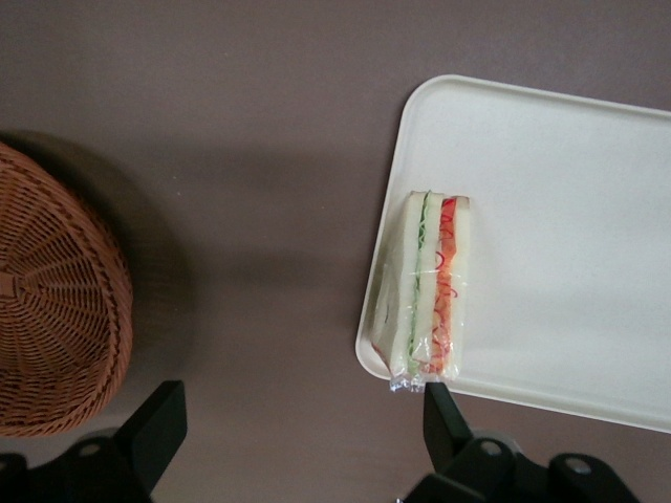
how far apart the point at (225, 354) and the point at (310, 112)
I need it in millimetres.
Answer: Roughly 243mm.
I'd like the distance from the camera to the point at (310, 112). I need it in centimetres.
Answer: Close to 32.1cm.
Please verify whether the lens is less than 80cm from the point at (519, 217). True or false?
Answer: true
